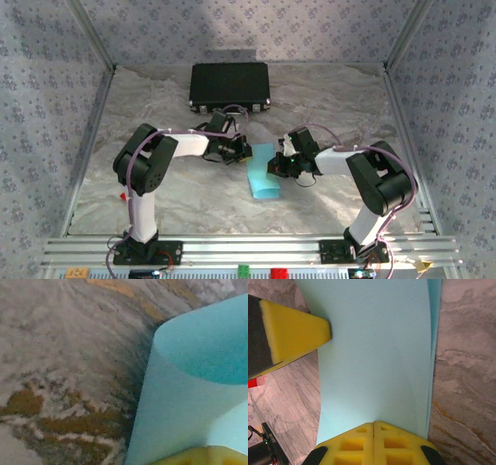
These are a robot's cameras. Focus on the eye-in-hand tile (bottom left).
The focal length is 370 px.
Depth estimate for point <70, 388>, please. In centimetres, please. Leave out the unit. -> 6.4
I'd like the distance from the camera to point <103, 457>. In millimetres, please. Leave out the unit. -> 75
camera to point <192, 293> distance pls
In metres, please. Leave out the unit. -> 0.072
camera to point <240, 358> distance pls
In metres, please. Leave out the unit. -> 0.089
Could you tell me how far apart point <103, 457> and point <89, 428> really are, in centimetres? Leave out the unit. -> 0.8
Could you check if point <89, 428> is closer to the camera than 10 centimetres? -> yes
